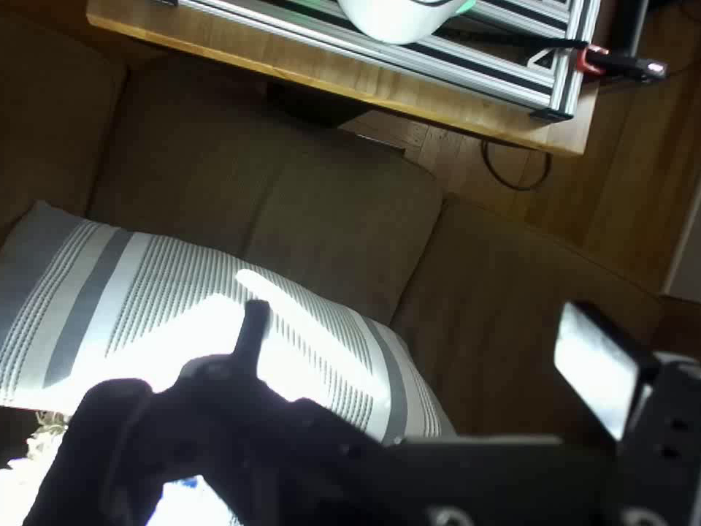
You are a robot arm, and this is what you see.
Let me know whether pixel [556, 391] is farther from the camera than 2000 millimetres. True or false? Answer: false
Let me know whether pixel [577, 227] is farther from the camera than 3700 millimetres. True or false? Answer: false
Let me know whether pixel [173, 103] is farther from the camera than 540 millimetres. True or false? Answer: true
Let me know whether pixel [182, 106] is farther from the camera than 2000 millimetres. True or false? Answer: false
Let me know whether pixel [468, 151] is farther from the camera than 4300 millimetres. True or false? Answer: false
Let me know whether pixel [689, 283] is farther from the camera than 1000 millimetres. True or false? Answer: true
